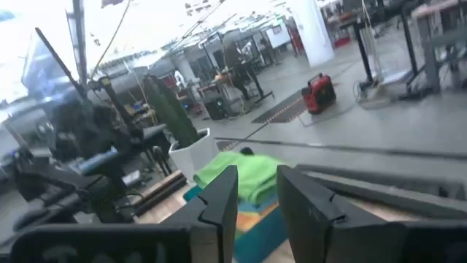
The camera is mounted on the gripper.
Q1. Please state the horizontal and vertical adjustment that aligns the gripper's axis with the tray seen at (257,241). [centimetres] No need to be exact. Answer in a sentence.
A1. Shift 2 centimetres right and 23 centimetres down.

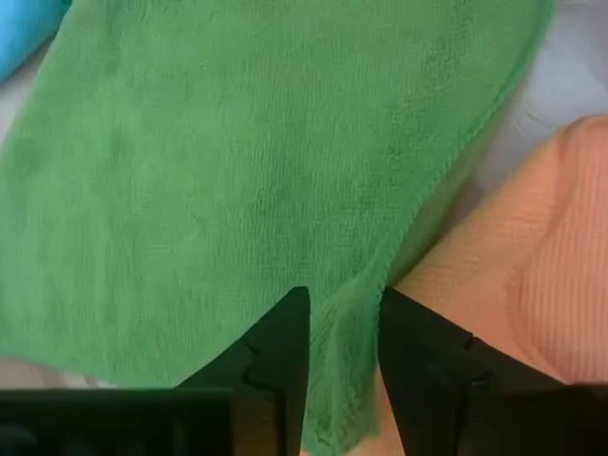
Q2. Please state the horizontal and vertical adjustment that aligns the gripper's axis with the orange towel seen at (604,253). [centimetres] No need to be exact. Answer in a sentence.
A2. Shift 7 centimetres right and 1 centimetre up.

